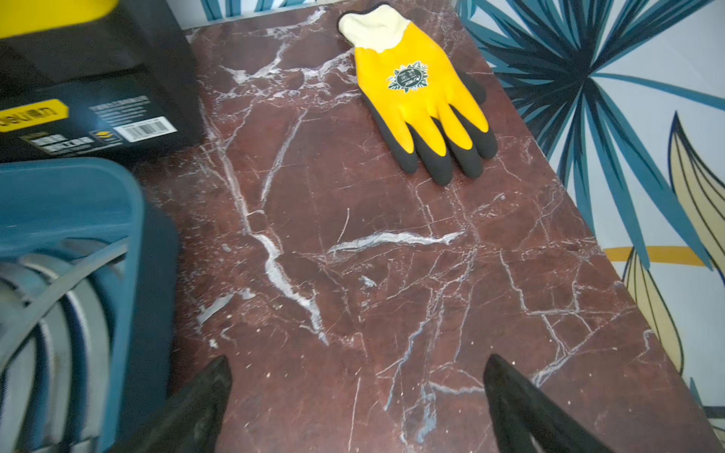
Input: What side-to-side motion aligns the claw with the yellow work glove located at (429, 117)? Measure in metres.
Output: Estimate: 0.074 metres to the right.
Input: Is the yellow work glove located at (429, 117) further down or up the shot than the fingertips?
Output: The yellow work glove located at (429, 117) is further up in the shot.
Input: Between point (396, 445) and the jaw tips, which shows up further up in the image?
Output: In the image, the jaw tips appear further up.
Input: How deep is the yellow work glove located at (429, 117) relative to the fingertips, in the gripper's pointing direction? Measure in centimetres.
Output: Approximately 22.3 centimetres.
